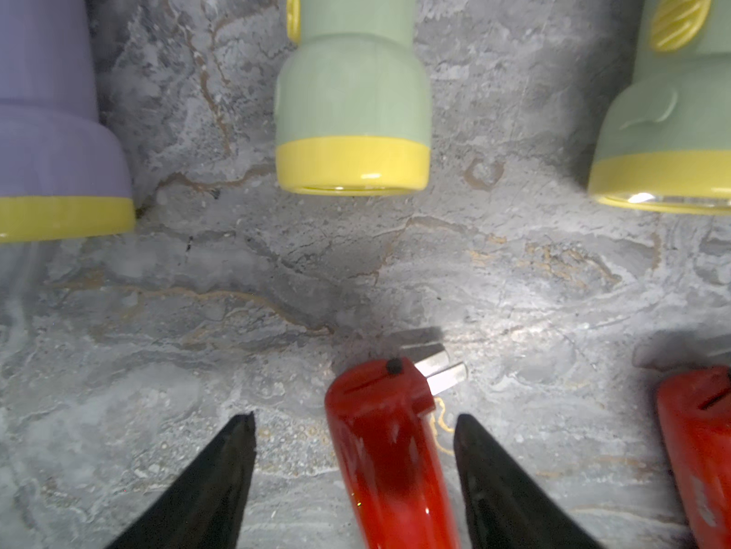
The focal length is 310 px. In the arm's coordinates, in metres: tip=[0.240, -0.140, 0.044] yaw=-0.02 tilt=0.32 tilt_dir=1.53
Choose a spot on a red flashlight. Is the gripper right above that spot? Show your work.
Red flashlight: pixel (389, 452)
Going straight down, the gripper lands at: (354, 422)
Offset right in the image ≈ 0.011 m
Offset up in the image ≈ -0.008 m
Image right, in the arm's axes = (cos(yaw), sin(yaw)) = (cos(-0.02), sin(-0.02)) = (1.000, -0.020)
Image up, in the arm's axes = (-sin(yaw), cos(yaw)) = (0.020, 1.000)
Move = offset right * image right + offset up * image up = 0.011 * (1.000, -0.020) + (-0.008) * (0.020, 1.000) = (0.011, -0.008) m
Target = tip + move = (0.240, -0.140) + (0.011, -0.008) = (0.251, -0.148) m
Distance to move = sqrt(0.011^2 + (-0.008)^2) = 0.014 m
Lined up (within 0.02 m)? 0.014 < 0.02, so yes
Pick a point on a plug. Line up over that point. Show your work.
Plug: pixel (436, 368)
Going straight down, the gripper lands at: (354, 422)
Offset right in the image ≈ 0.035 m
Offset up in the image ≈ 0.002 m
Image right, in the arm's axes = (cos(yaw), sin(yaw)) = (cos(-0.02), sin(-0.02)) = (1.000, -0.020)
Image up, in the arm's axes = (-sin(yaw), cos(yaw)) = (0.020, 1.000)
Move = offset right * image right + offset up * image up = 0.035 * (1.000, -0.020) + 0.002 * (0.020, 1.000) = (0.035, 0.001) m
Target = tip + move = (0.240, -0.140) + (0.035, 0.001) = (0.275, -0.139) m
Distance to move = sqrt(0.035^2 + 0.001^2) = 0.035 m
Lined up before the move (within 0.02 m)? 0.035 >= 0.02, so no
